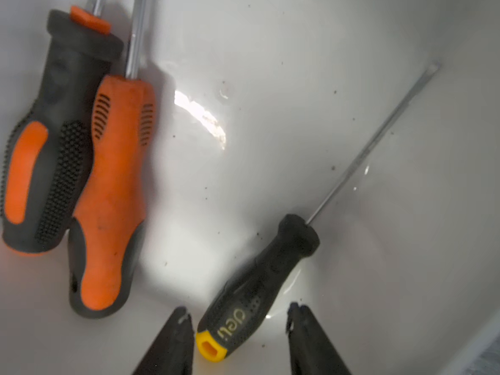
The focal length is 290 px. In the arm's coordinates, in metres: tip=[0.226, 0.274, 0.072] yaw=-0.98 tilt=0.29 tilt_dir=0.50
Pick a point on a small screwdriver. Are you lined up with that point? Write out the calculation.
Small screwdriver: at (255, 290)
Going straight down, the gripper lands at: (236, 250)
Gap right in the picture: about 0.009 m
Gap up in the picture: about -0.008 m
Picture right, in the arm's axes = (cos(yaw), sin(yaw)) = (cos(-0.98), sin(-0.98)) = (0.557, -0.830)
Picture up, in the arm's axes = (-sin(yaw), cos(yaw)) = (0.830, 0.557)
Move = gap right * picture right + gap up * picture up = 0.009 * (0.557, -0.830) + (-0.008) * (0.830, 0.557) = (-0.002, -0.012) m
Goal = tip + move = (0.226, 0.274) + (-0.002, -0.012) = (0.224, 0.262) m
Length of the move = sqrt((-0.002)^2 + (-0.012)^2) = 0.012 m
Lined up (within 0.02 m)? 0.012 < 0.02, so yes
